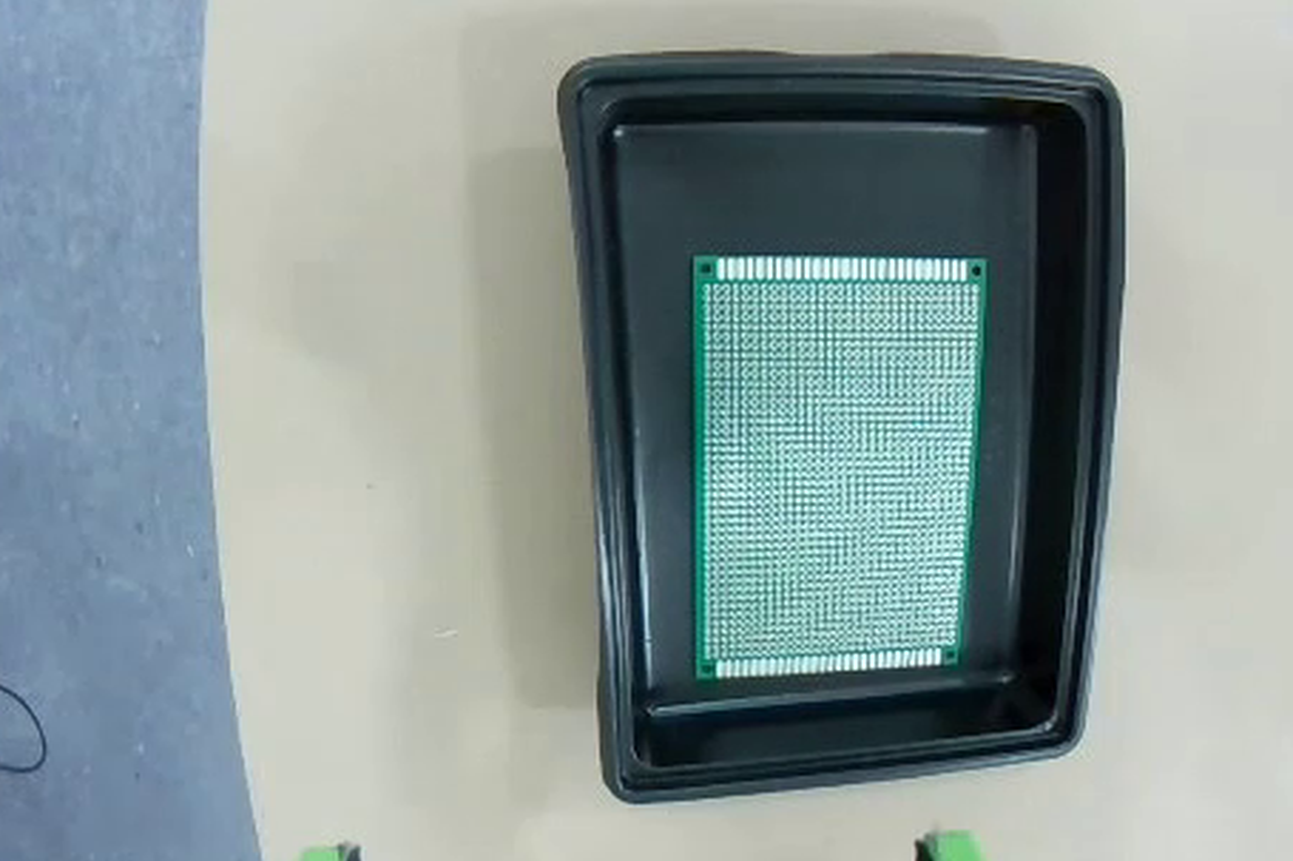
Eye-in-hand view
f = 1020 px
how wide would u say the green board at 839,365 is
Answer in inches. Approximately 3.1in.
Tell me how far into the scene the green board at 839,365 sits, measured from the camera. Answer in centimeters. Close to 26.5cm.
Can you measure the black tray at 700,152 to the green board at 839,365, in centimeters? The distance is about 6.7cm.
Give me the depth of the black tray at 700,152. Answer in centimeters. Approximately 24.3cm.
